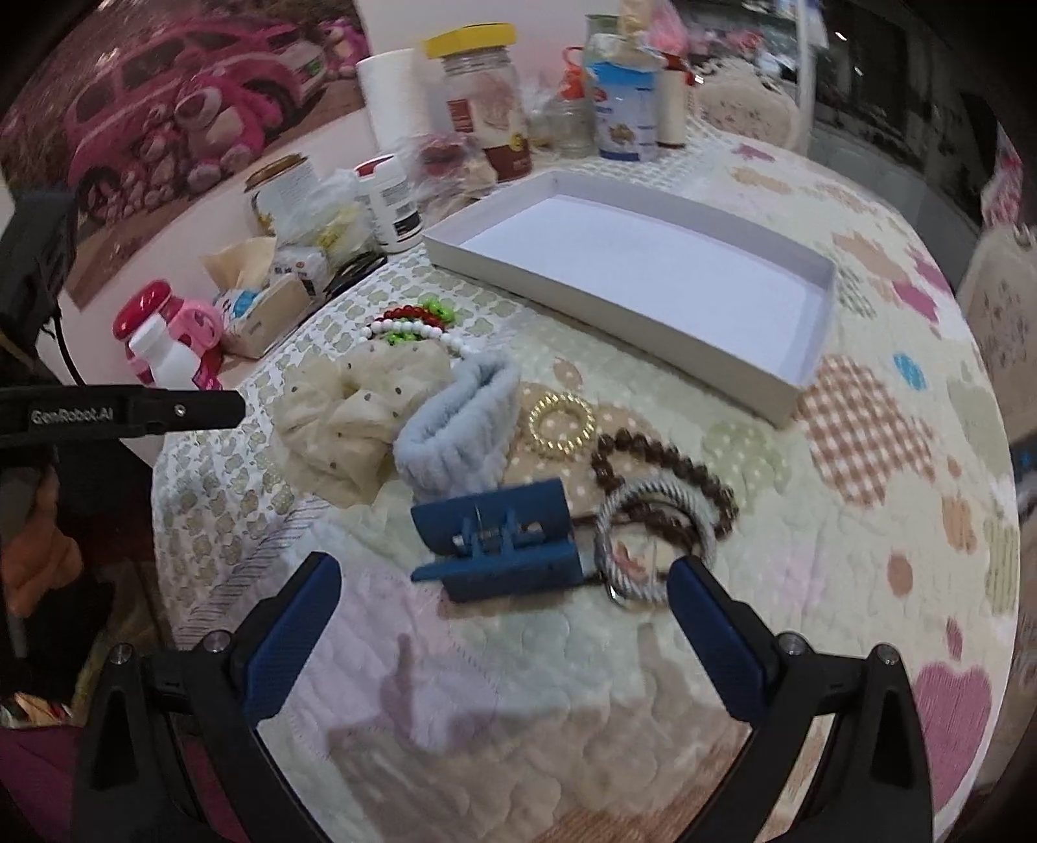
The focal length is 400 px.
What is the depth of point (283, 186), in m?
0.314
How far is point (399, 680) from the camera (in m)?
0.156
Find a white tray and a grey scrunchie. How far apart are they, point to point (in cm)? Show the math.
White tray: pixel (707, 291), depth ≈ 26.9 cm
Grey scrunchie: pixel (452, 449), depth ≈ 17.4 cm
Offset in the image plane ≈ 22.3 cm
Depth offset = 26.9 - 17.4 = 9.5 cm
Total distance = √(offset in the image plane² + depth offset²) = √(22.3² + 9.5²) = 24.2 cm
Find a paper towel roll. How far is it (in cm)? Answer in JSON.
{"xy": [397, 109], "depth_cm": 37.8}
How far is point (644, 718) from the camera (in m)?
0.131
